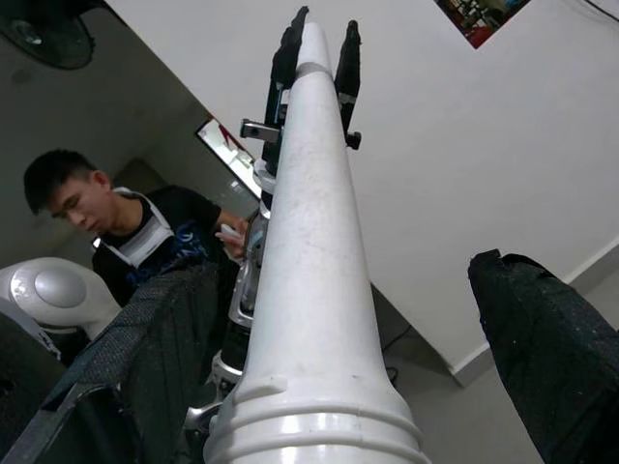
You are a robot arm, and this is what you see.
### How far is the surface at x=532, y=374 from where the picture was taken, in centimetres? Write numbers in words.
eight centimetres

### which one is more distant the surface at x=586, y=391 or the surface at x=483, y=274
the surface at x=483, y=274

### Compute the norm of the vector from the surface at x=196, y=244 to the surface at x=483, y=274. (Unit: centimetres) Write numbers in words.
one hundred fourteen centimetres

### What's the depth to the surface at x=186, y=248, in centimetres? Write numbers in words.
one hundred fourteen centimetres

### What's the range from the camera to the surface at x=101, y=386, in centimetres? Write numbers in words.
six centimetres

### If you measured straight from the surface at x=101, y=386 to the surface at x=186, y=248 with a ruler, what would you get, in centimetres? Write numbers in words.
one hundred fourteen centimetres

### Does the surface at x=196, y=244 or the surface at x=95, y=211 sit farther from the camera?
the surface at x=196, y=244

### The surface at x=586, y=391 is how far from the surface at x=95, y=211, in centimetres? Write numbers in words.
one hundred ten centimetres

